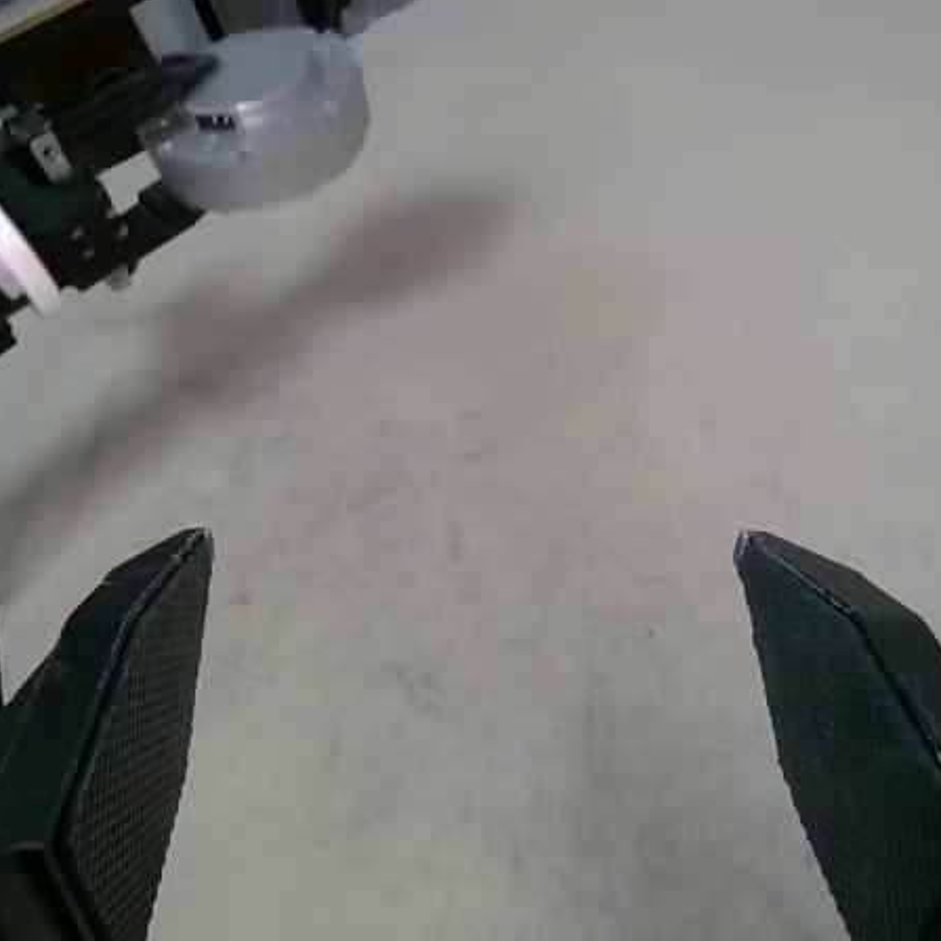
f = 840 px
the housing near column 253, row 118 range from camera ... 27.1 centimetres.
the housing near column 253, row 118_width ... 7.9 centimetres.
